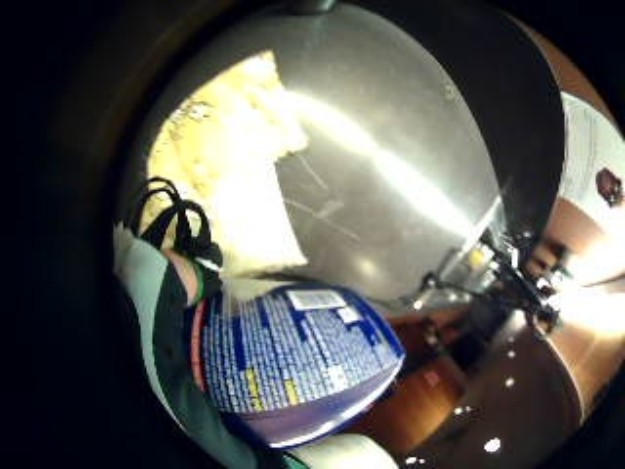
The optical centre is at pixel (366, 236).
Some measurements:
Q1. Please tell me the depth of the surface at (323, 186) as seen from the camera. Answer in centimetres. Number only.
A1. 21.5

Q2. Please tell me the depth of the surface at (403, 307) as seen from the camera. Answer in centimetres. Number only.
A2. 44.4

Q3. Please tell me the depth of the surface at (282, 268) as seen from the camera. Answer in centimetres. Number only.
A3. 26.1

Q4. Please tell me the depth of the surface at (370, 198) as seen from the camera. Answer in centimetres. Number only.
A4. 24.9

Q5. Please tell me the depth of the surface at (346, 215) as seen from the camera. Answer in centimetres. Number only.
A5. 24.9

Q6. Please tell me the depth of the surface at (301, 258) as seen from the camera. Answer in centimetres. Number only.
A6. 26.3

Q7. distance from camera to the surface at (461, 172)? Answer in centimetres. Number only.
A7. 28.0

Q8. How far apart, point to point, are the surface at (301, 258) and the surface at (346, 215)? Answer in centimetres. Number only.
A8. 10.9

